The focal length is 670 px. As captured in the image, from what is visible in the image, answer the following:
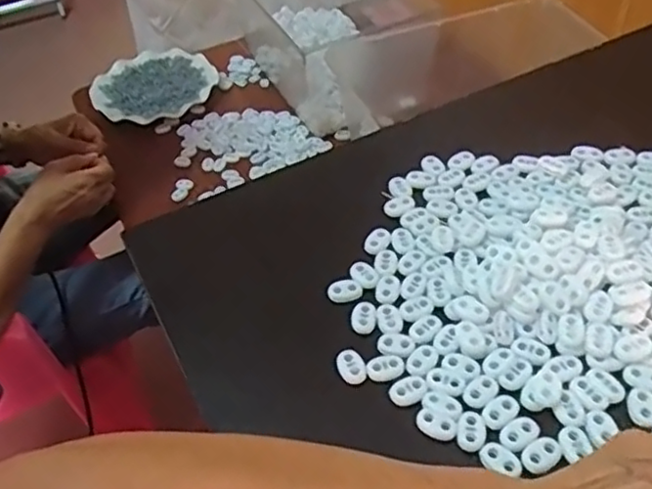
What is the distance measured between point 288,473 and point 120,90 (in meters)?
0.849

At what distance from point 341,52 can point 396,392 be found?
0.538 metres

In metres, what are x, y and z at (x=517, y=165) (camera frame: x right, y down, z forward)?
(0.145, -0.060, 0.519)

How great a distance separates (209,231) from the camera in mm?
501

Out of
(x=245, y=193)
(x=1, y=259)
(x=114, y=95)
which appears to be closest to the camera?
(x=245, y=193)

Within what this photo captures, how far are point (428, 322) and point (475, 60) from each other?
2.015 feet

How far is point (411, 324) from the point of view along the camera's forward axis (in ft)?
1.392

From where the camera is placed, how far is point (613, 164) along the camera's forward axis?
0.513 m

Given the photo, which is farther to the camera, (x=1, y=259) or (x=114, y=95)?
(x=114, y=95)

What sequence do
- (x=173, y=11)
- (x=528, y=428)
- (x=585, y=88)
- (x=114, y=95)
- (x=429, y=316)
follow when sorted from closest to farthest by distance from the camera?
(x=528, y=428)
(x=429, y=316)
(x=585, y=88)
(x=114, y=95)
(x=173, y=11)

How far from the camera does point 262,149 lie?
0.910 metres

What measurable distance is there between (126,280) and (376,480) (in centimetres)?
65.1

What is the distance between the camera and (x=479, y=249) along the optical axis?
0.460m

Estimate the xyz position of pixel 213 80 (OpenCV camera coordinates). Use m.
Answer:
(-0.170, -0.248, 1.009)

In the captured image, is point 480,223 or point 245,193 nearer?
point 480,223

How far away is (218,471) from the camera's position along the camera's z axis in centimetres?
27.9

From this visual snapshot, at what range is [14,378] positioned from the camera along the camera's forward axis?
77.8 cm

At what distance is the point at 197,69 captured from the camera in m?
1.024

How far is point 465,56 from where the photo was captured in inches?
36.69

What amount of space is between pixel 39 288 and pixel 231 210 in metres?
0.507

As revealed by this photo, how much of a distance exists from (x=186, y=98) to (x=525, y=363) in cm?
73.8

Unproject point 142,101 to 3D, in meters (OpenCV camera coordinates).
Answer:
(-0.277, -0.216, 0.997)
